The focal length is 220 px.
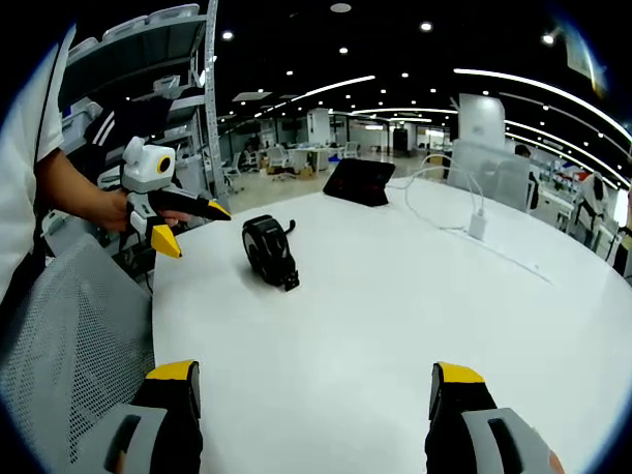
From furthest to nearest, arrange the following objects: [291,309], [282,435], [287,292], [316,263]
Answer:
[316,263] → [287,292] → [291,309] → [282,435]

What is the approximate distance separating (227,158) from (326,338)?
5.970m

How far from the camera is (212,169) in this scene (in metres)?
0.948

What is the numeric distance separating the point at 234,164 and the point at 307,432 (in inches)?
229.47

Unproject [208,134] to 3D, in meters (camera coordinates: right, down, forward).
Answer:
(-0.491, -0.484, 0.843)

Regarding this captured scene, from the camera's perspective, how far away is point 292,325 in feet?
0.740

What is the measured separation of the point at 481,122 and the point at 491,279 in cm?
510.1

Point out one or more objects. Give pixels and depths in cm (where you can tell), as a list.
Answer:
- grey mesh chair (77, 345)
- tape measure (271, 252): 28.2 cm

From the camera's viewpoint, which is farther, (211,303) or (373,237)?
(373,237)

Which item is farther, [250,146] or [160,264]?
[250,146]

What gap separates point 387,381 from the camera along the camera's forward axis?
0.155 meters

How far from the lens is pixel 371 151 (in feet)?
16.951

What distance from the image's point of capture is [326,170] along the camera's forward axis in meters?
4.739

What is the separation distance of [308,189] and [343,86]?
128.07 inches

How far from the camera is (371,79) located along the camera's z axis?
13.235 feet

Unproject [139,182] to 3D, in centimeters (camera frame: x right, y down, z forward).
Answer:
(-23.8, -8.0, 21.9)

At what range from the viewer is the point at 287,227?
47.5 centimetres

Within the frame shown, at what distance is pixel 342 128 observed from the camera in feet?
17.473
